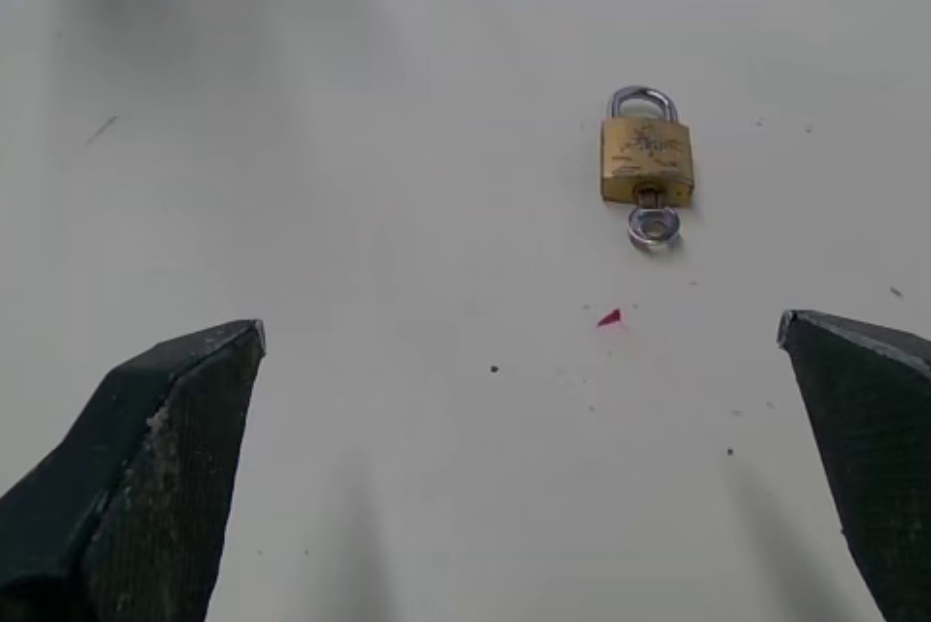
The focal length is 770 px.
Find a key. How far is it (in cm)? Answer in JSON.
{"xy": [651, 221], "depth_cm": 20.2}
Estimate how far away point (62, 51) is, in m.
0.277
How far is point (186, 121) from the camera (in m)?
0.250
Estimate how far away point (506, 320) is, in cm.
19.6
